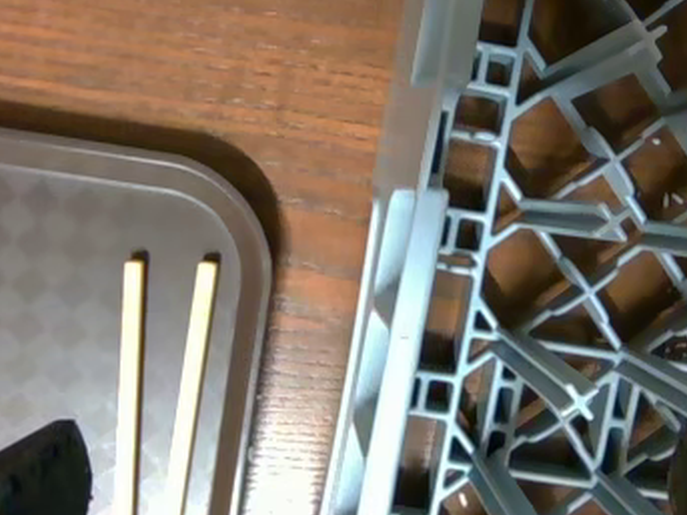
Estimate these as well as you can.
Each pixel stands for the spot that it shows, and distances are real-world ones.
> how far away is the spot at (505, 337) from the spot at (15, 119)
21.5cm.
> So how far away from us is the spot at (15, 119) in this picture?
26.5cm.
> The spot at (365, 481) further away than the spot at (455, 319)? Return a boolean.
False
> I'd like the distance from the camera to the spot at (591, 299).
25.5cm.
> Quick check: how far is the spot at (365, 481) from the spot at (123, 81)?
18.5cm.
> Quick one: depth of the spot at (509, 87)?
25.1cm.
> What's the range from the camera to the spot at (123, 81)?
26.5cm.
